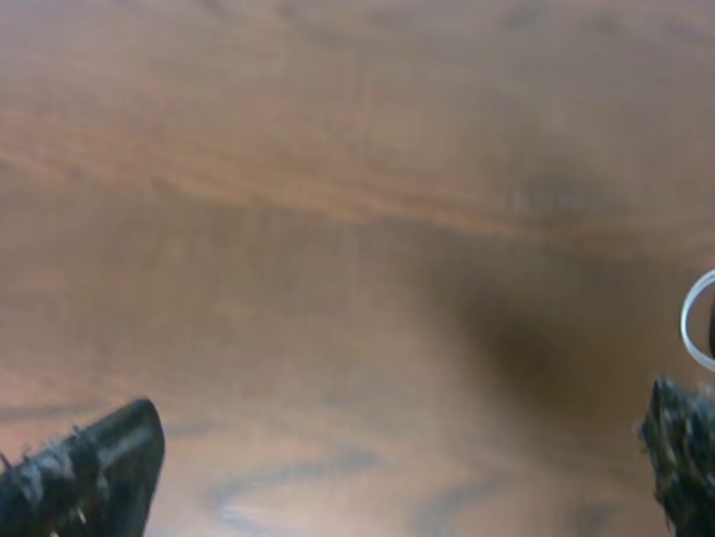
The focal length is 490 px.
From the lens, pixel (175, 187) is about 43 centimeters away.
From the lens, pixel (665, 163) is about 40 centimeters away.
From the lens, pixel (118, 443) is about 9 centimeters away.
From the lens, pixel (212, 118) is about 46 centimeters away.
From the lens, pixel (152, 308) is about 38 centimeters away.
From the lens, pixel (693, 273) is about 36 centimeters away.
